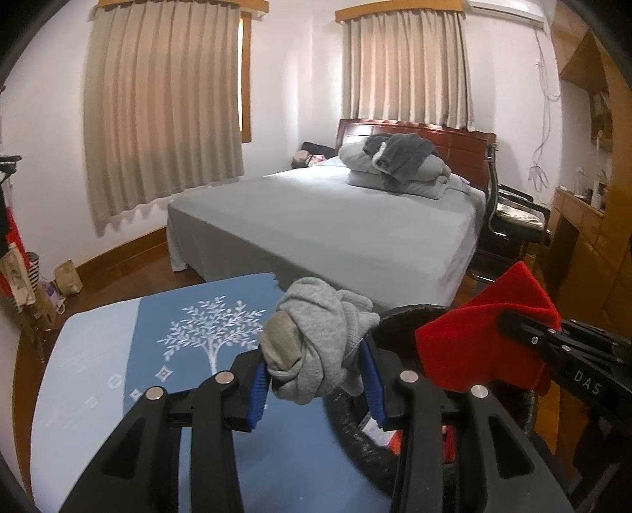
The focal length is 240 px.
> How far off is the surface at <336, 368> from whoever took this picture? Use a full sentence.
The camera is separated from the surface at <336, 368> by 0.3 feet.
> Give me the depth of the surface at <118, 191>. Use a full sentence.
Seen from the camera, the surface at <118, 191> lies at a depth of 4.5 feet.
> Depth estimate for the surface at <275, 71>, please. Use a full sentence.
The distance from the camera to the surface at <275, 71> is 6.8 feet.
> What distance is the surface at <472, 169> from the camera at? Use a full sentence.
The range from the camera to the surface at <472, 169> is 5.7 feet.
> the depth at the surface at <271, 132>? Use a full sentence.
The distance from the camera to the surface at <271, 132> is 8.0 feet.
